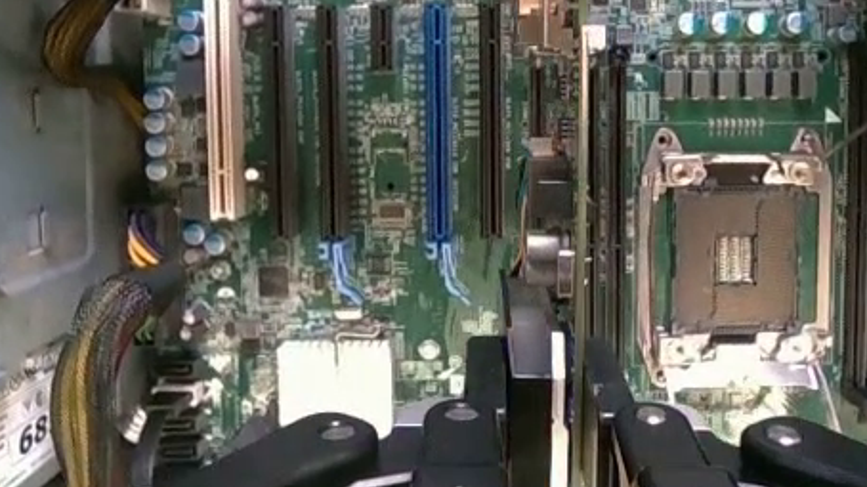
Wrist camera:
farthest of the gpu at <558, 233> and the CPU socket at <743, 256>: the CPU socket
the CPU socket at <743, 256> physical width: 8 cm
